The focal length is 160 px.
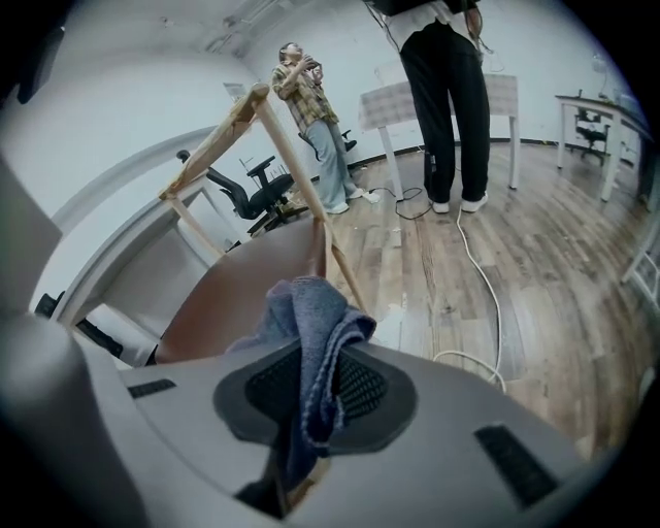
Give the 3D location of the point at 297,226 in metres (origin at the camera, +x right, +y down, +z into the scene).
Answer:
(-0.053, -0.075, 0.311)

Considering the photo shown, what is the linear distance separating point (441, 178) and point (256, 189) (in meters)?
2.034

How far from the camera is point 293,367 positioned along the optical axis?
0.254 ft

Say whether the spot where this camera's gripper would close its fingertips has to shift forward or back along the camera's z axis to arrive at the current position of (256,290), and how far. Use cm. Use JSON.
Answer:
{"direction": "forward", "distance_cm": 9.6}

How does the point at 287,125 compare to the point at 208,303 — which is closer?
the point at 208,303

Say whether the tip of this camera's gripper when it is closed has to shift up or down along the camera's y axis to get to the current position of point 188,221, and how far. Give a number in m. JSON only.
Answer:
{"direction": "up", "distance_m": 0.166}

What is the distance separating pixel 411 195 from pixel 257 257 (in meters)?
1.174

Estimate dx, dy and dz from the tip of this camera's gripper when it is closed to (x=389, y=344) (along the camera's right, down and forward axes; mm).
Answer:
(212, 202, 325)

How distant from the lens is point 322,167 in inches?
44.20

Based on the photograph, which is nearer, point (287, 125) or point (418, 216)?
point (418, 216)

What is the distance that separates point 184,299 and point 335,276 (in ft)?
4.860

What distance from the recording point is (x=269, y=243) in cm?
31.4

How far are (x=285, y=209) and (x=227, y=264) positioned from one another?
129.3 cm

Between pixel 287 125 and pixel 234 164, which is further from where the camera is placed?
pixel 287 125

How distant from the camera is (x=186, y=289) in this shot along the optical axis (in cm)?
120.7

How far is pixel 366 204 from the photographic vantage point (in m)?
1.190

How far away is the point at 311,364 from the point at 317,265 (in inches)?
4.78

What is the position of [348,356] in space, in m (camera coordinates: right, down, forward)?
(0.013, 0.051, 0.077)

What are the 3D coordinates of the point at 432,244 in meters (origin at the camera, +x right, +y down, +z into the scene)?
(0.501, -0.083, 0.629)

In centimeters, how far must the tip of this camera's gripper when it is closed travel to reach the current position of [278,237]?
24.8

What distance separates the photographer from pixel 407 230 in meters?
0.768

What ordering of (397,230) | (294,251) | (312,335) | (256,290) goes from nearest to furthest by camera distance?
(312,335) < (256,290) < (294,251) < (397,230)

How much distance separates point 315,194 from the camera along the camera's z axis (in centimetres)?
27.5

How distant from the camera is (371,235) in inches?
34.05

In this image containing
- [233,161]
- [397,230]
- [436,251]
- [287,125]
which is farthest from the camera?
[287,125]

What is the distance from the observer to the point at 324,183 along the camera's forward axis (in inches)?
47.00

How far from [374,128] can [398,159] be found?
5.229 ft
